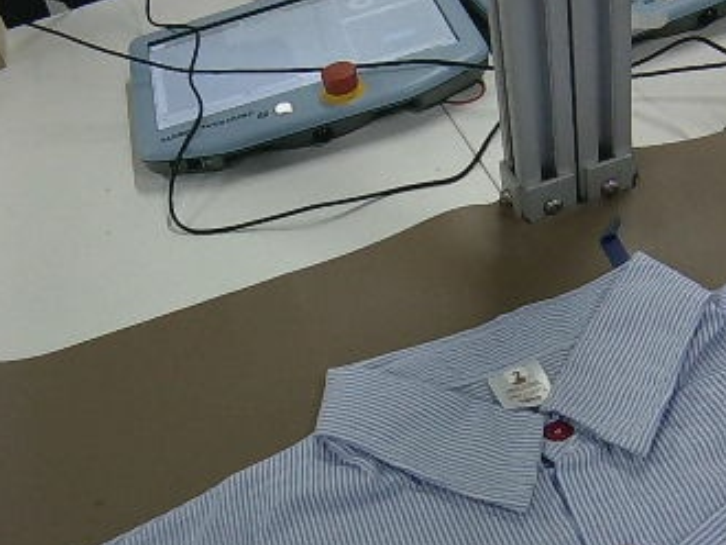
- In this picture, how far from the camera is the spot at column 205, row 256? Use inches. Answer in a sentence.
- The depth of the spot at column 205, row 256 is 30.2in.
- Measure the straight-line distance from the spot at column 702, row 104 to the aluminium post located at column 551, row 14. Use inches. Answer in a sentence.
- The estimated distance from the aluminium post located at column 551, row 14 to the spot at column 702, row 104 is 14.0in.
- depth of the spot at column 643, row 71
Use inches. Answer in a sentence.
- The distance from the camera to the spot at column 643, row 71 is 32.9in.
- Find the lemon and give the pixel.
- No lemon in view, so I can't say.
